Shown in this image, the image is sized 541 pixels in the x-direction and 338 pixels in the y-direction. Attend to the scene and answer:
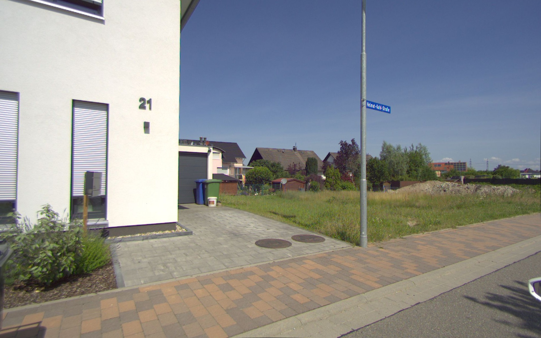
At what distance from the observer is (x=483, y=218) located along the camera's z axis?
9284mm

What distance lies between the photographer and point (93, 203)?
5618 millimetres

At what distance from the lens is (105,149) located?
221 inches

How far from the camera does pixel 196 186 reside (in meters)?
12.1

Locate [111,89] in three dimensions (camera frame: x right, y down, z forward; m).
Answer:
(-3.23, -1.58, 5.55)

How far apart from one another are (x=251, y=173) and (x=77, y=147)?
35008mm

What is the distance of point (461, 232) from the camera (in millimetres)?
7034

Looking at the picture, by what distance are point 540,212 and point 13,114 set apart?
16.5 metres

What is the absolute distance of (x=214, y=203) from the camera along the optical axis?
11255mm

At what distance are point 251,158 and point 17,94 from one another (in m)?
65.7

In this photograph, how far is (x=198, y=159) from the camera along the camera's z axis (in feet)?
41.4

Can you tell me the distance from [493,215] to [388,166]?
52133 mm

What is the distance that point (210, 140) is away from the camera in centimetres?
6072

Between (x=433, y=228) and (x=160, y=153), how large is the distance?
7081mm

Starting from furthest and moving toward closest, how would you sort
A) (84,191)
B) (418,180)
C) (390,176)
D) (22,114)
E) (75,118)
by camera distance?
(390,176) > (418,180) > (75,118) > (22,114) > (84,191)

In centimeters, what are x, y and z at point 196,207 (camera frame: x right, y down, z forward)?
(-274, 126, 999)

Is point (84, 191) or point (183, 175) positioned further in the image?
point (183, 175)

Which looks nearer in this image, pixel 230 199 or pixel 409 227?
pixel 409 227

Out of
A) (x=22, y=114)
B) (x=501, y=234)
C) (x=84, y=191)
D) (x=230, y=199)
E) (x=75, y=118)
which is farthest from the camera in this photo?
(x=230, y=199)

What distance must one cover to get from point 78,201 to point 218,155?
166ft

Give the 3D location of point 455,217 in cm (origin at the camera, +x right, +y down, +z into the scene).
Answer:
(603, 146, 916)

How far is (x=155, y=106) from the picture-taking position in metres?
5.99

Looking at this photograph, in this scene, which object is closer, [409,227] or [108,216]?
[108,216]
